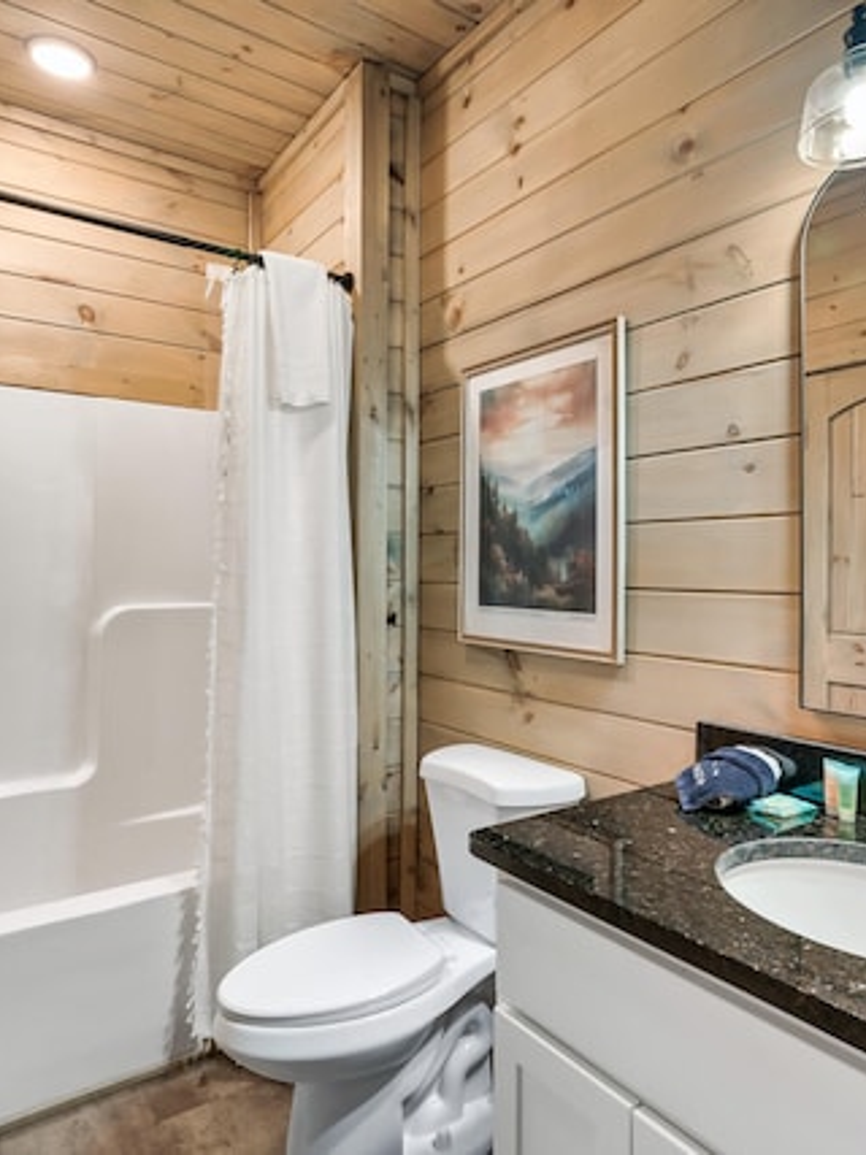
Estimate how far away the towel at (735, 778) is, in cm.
120.8
